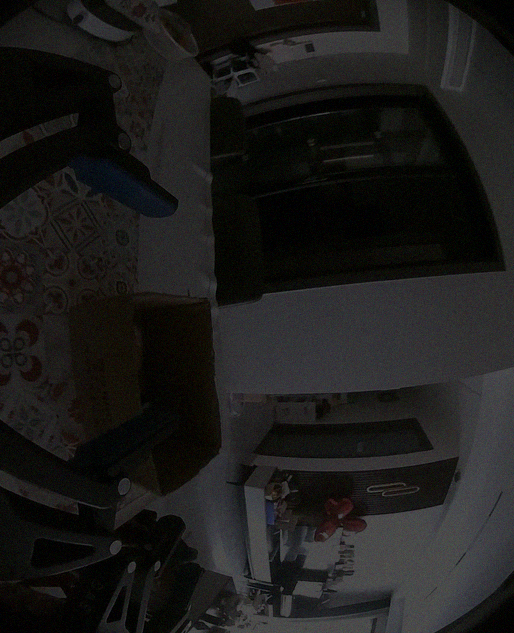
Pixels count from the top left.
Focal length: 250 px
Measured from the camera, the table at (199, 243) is 2 feet away.
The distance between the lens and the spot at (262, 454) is 8 feet.
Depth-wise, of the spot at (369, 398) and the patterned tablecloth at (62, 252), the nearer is the patterned tablecloth at (62, 252).
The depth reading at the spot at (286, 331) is 5 feet.
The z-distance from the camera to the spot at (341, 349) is 4 feet.
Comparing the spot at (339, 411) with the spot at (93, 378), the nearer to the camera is the spot at (93, 378).
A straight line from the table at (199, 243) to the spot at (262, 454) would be 9 feet long.
